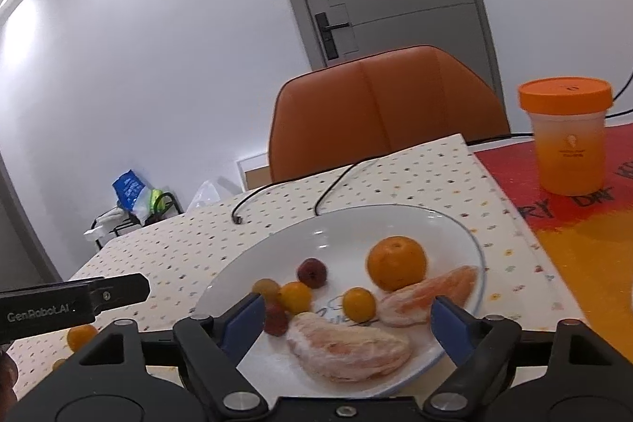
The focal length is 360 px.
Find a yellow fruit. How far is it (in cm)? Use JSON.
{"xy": [295, 294], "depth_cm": 25.2}
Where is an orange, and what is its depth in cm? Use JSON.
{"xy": [397, 262], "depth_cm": 23.7}
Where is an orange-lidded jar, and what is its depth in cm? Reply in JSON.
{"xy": [566, 108], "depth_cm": 26.1}
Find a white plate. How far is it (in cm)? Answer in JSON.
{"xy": [340, 238], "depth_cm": 30.9}
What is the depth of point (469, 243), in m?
0.223
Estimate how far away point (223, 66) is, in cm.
159.0
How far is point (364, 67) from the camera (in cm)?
70.2
